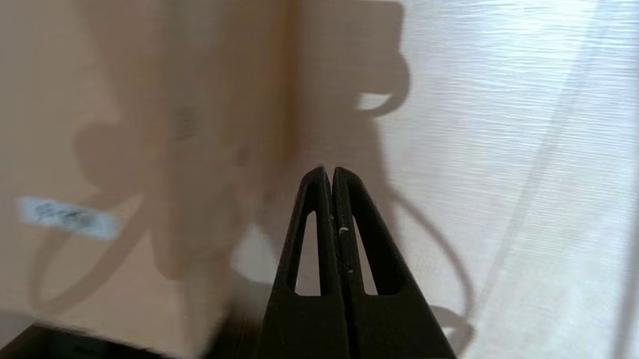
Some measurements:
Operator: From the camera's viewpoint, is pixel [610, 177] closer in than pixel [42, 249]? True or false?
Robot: False
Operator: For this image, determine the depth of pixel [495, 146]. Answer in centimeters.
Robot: 26.7 centimeters
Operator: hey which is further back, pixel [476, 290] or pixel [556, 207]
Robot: Pixel [476, 290]
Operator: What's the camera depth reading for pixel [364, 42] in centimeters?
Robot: 24.9 centimeters
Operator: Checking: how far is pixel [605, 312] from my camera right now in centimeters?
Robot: 31.8 centimeters
